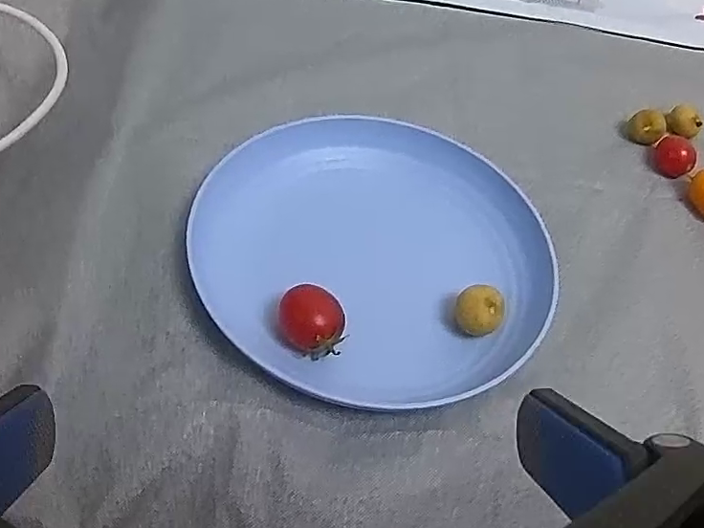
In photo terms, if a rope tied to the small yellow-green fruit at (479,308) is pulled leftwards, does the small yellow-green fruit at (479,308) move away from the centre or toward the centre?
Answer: Toward the centre.
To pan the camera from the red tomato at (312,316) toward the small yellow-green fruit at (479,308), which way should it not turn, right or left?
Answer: Left.
